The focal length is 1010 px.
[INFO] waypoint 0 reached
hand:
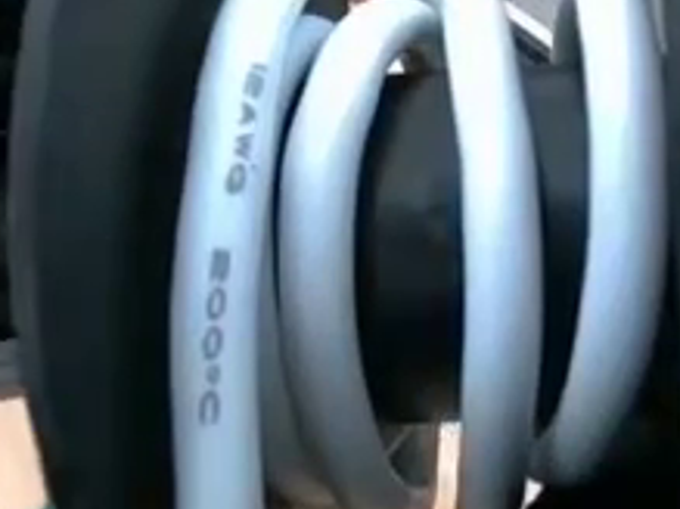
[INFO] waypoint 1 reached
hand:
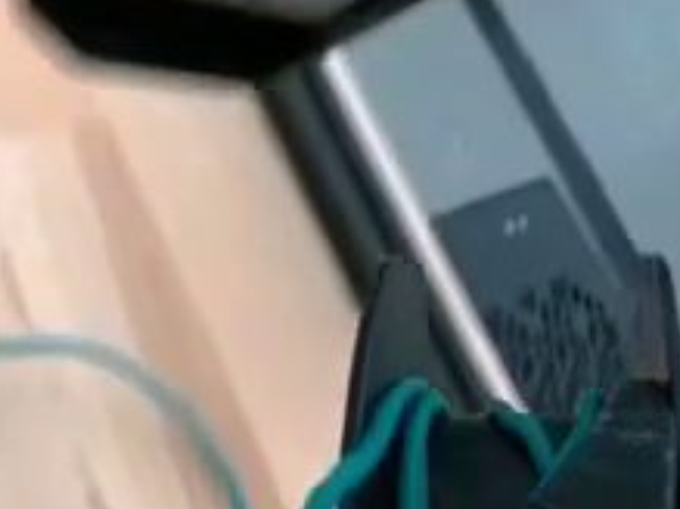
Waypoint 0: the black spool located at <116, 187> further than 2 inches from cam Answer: yes
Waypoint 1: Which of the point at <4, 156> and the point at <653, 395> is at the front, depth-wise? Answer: point at <653, 395>
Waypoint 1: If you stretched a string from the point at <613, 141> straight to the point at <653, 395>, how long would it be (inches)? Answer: 62.9
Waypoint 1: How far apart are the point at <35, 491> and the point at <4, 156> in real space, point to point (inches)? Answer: 4.0
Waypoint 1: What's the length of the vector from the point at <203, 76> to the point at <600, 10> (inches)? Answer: 69.2
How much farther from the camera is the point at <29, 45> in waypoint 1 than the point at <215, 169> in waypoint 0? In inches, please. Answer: 10.5
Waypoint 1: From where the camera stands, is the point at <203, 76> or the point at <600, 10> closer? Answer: point at <203, 76>
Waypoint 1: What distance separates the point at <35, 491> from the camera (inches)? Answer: 11.1
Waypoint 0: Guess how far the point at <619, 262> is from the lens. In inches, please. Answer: 2.7
